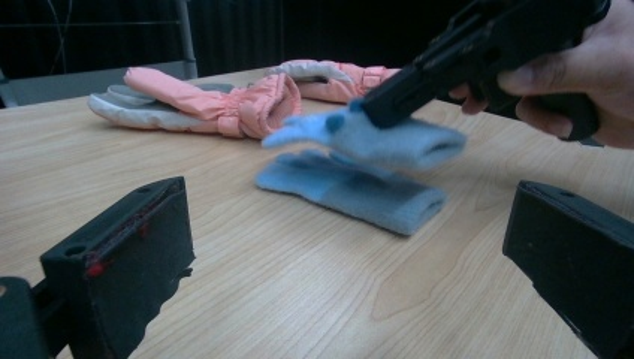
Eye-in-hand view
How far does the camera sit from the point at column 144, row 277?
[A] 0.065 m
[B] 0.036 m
[A] 0.065 m
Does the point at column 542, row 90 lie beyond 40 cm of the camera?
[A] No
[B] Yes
[A] No
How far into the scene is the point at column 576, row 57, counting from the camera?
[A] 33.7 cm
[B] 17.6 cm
[B] 17.6 cm
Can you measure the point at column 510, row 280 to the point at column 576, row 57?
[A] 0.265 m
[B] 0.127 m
[B] 0.127 m
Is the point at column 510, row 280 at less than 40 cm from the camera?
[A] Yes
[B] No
[A] Yes
